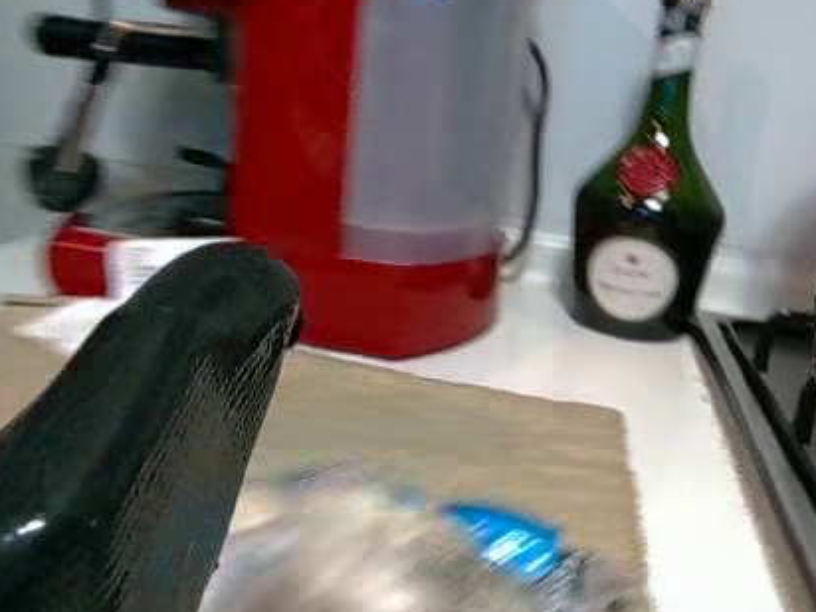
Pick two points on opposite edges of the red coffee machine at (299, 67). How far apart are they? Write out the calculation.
Real size ≈ 33.1 cm
Edge pixels: (38, 27), (520, 101)
Size in the image = sqrt((520 - 38)^2 + (101 - 27)^2) = 488 px
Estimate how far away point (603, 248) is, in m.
0.518
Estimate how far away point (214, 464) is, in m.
0.076
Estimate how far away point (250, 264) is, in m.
0.087
